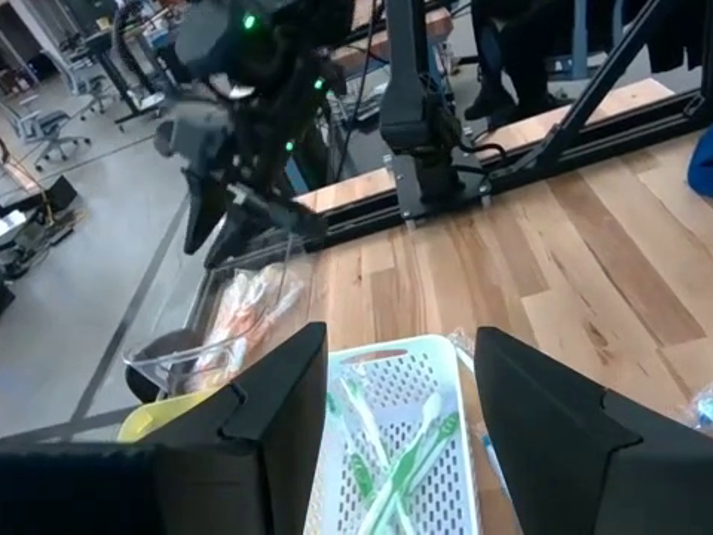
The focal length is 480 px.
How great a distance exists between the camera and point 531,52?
1871 mm

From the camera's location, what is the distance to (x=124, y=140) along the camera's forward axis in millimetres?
5098

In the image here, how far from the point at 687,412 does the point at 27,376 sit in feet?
9.322

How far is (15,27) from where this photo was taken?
5.044 metres

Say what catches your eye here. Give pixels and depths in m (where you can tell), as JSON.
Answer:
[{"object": "clear bin", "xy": [228, 318]}, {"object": "white basket", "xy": [388, 424], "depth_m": 0.427}]

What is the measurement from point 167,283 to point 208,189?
2.382m

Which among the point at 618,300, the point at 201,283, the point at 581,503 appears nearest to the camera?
the point at 581,503

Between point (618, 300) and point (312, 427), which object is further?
point (618, 300)

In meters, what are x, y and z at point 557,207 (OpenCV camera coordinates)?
(0.251, -0.075, 0.597)

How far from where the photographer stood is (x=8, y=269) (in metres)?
3.409

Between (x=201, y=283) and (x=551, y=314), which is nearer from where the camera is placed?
(x=551, y=314)

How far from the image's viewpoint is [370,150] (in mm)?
2603

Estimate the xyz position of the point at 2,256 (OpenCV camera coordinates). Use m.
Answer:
(-2.605, -0.082, 3.524)

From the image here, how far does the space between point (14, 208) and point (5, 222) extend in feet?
0.589

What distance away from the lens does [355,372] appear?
42.1cm

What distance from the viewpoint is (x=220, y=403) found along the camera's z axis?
0.070 m

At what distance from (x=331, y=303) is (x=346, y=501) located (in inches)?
10.45

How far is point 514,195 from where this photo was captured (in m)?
0.647
